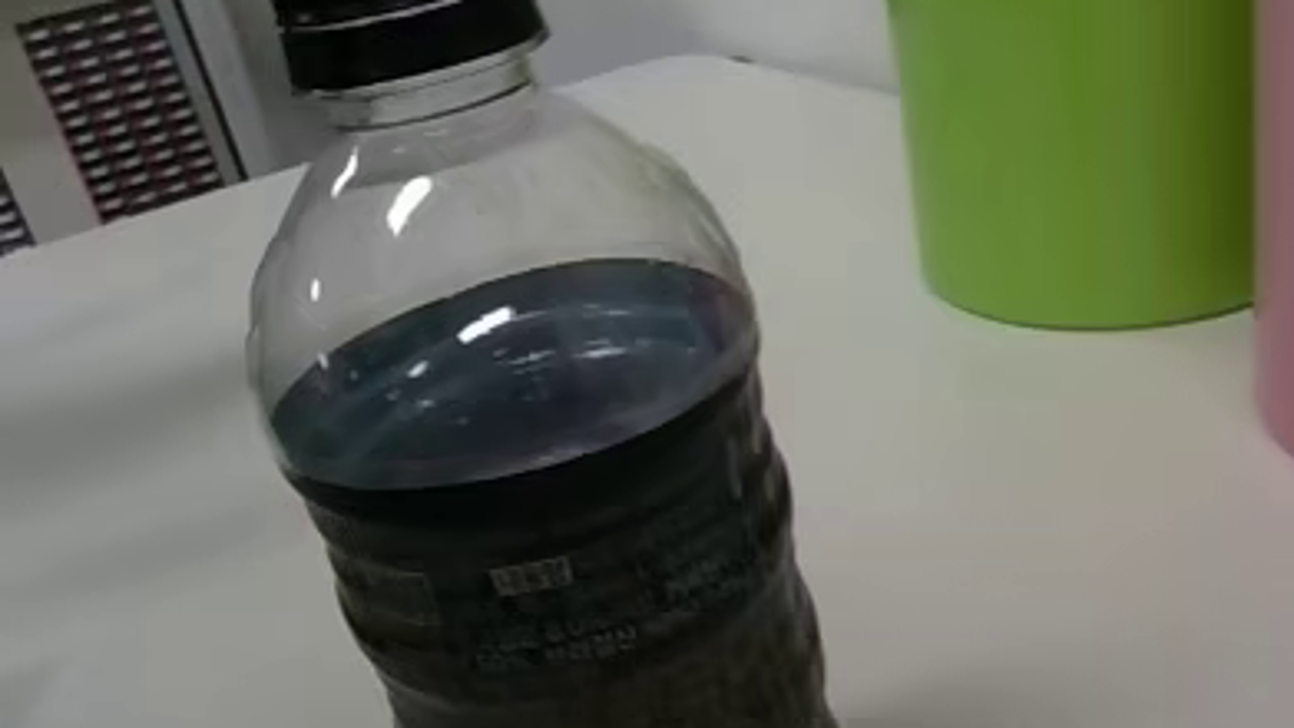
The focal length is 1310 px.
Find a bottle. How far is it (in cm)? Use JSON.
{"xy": [521, 398], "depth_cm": 15.3}
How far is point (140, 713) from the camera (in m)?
0.338
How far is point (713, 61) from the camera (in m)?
0.884
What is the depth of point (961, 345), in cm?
44.7
